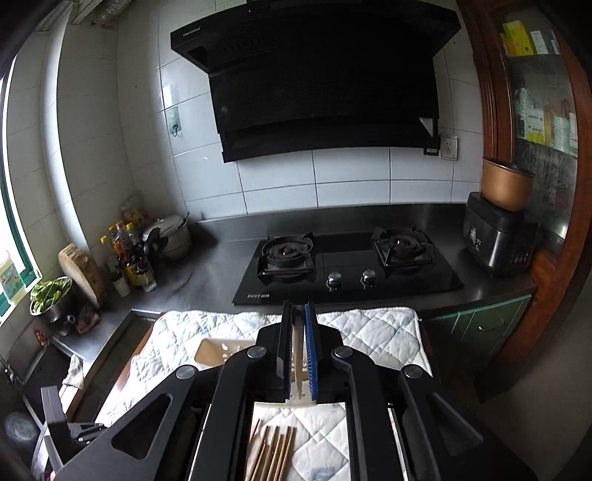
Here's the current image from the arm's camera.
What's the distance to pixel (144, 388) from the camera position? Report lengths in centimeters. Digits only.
38.8
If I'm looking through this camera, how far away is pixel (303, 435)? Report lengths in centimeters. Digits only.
30.4
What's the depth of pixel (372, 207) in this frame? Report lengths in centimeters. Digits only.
93.4
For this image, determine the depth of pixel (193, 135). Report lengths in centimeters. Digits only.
86.0
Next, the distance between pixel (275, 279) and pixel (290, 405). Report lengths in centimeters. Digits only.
45.4
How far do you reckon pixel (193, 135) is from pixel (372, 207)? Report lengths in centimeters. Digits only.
86.7
